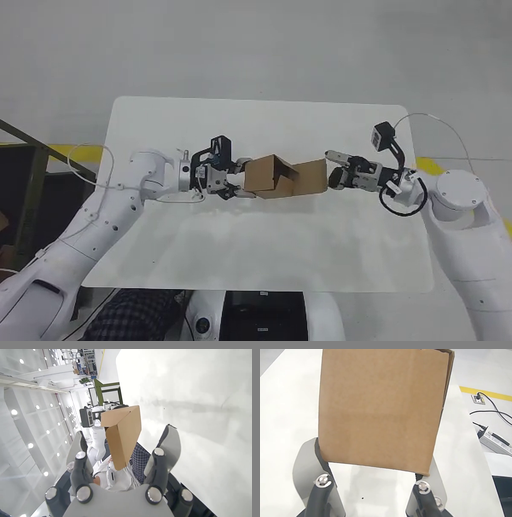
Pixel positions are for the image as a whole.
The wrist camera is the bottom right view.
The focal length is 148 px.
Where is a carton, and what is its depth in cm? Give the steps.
Position in the image: (380, 406)
Opposite edges: (321, 371), (447, 388)
Apparent span = √((447 - 321)² + (388 - 371)²) = 127 px
True span ≈ 8.0 cm
Depth = focal length · true span / apparent span = 148 · 8.0 / 127 = 9.3 cm
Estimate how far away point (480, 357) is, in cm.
191.1
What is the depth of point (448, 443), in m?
0.350
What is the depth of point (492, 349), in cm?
211.6
